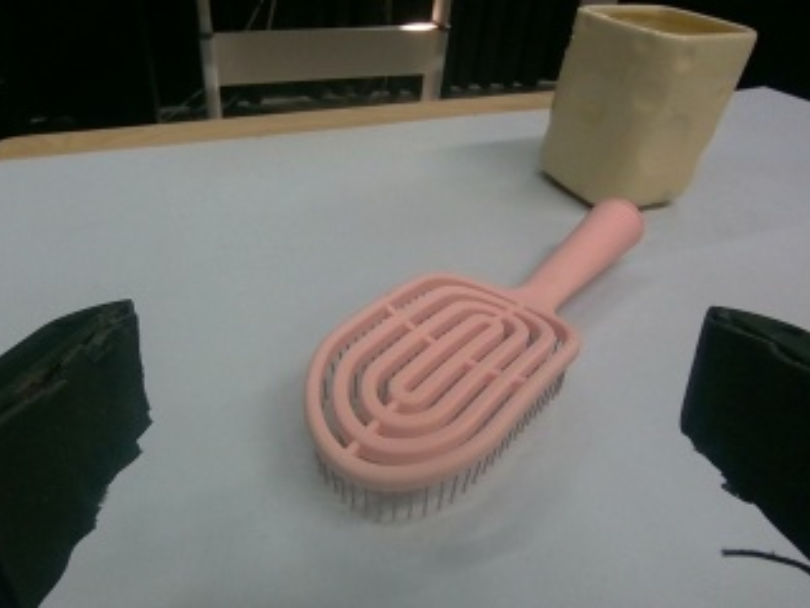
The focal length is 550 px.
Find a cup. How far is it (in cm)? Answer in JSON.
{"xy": [654, 59], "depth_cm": 30.0}
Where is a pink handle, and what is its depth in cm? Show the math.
Location: (606, 234)
Opposite edges: (564, 238), (598, 272)
Apparent size = √((598 - 564)² + (272 - 238)²) = 48 px
Real size ≈ 2.3 cm
Distance = focal length × real size / apparent size = 550 × 2.3 / 48 = 26.4 cm
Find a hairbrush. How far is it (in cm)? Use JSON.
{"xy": [439, 371], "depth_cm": 19.1}
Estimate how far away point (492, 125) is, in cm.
47.8
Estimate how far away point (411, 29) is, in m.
1.69
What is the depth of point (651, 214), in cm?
36.7
